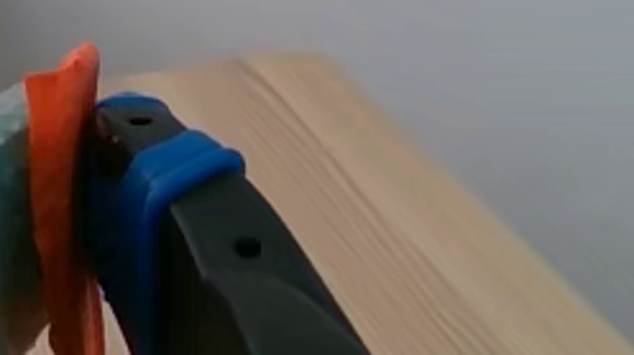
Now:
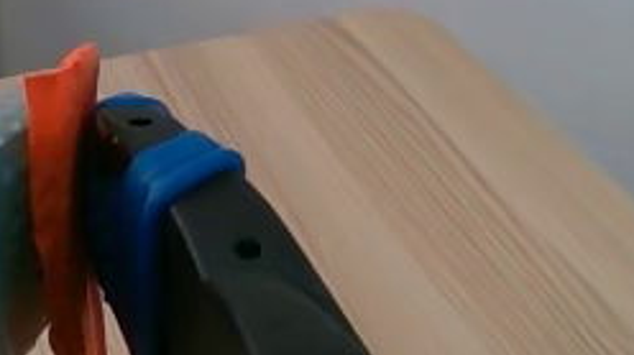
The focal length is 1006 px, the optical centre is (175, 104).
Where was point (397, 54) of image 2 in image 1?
[294, 89]
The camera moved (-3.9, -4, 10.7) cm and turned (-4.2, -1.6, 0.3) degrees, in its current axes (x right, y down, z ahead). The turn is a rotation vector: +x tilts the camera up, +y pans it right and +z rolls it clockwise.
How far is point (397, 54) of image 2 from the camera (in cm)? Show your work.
Same point in image 1: (294, 89)
Lens distortion: small
Without the rotation = (294, 89) rotated by (4.2, 1.6, -0.3) degrees = (323, 14)
Parallax in x = 323 - 397 = -74 px
Pixels from centre = 323 - 175 = 148 px
Depth = (focal length * move right - pixels from centre * move ahead) / parallax = (1006 * (-3.9) - 148 * 10.7) / (-74) = (-3923.4 - 1583.6) / (-74) = -5507 / (-74) = 74.4 cm
